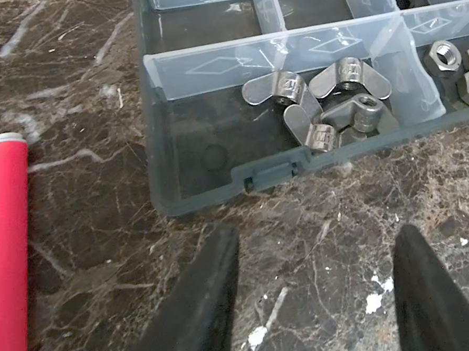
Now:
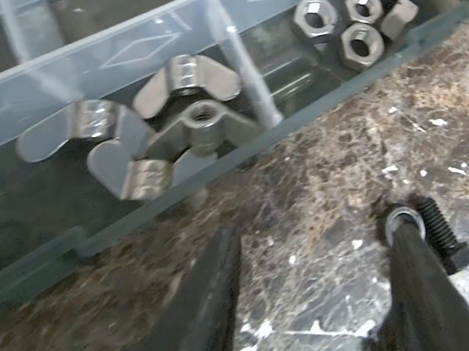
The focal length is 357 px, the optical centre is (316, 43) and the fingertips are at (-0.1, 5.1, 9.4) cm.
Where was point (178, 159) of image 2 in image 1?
[342, 131]
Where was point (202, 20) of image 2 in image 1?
[374, 36]
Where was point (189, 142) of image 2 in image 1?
[353, 120]
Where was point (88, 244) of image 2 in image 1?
[307, 162]
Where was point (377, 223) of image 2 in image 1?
out of view
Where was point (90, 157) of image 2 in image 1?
[285, 113]
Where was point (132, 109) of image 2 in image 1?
[309, 88]
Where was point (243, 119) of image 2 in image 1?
[391, 115]
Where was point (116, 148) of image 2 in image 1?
[301, 111]
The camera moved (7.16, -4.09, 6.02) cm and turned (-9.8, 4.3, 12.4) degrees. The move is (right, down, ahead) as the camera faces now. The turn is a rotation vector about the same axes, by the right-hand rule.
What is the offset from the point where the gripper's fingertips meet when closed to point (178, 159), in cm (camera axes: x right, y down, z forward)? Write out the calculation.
Match in image 1: (342, 131)
Lens distortion: small
Corrected for the turn = (342, 131) rotated by (9.8, -4.3, -12.4) degrees = (326, 64)
Disparity in x = 326 - 178 = 148 px
Pixels from centre = 326 - 316 = 10 px
Depth = (focal length × move right - pixels from centre × move ahead) / disparity = (357 × 7.16 - 10 × 6.02) / 148 = (2556.12 - 60.2) / 148 = 2495.92 / 148 = 16.9 cm
Right of the camera ≈ -6.5 cm
Down from the camera ≈ 5.2 cm
From the fingertips = (right, down, depth) - fingertips = (-6.5, 5.2, 16.9) - (-0.1, 5.1, 9.4) = (-6.4, 0.1, 7.5) cm
Between the fingers? no
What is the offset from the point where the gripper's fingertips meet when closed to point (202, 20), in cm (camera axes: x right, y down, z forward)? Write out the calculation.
Match in image 1: (374, 36)
Lens distortion: small
Corrected for the turn = (374, 36) rotated by (9.8, -4.3, -12.4) degrees = (338, -35)
Disparity in x = 338 - 202 = 136 px
Pixels from centre = 338 - 316 = 22 px
Depth = (focal length × move right - pixels from centre × move ahead) / disparity = (357 × 7.16 - 22 × 6.02) / 136 = (2556.12 - 132.44) / 136 = 2423.68 / 136 = 17.8 cm
Right of the camera ≈ -5.7 cm
Down from the camera ≈ -1.0 cm
From the fingertips = (right, down, depth) - fingertips = (-5.7, -1.0, 17.8) - (-0.1, 5.1, 9.4) = (-5.6, -6.1, 8.4) cm
Between the fingers? no
